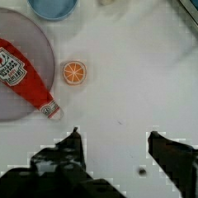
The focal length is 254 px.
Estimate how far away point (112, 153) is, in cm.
54.9
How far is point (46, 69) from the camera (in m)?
0.540
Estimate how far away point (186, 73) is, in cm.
55.2
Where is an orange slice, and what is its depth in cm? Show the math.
Pixel: (74, 72)
Edges: (74, 61), (74, 85)
Apparent size = 85 - 61 = 24 px
Real size ≈ 5.2 cm
Distance from the camera = focal length · real size / apparent size = 254 · 5.2 / 24 = 55.0 cm
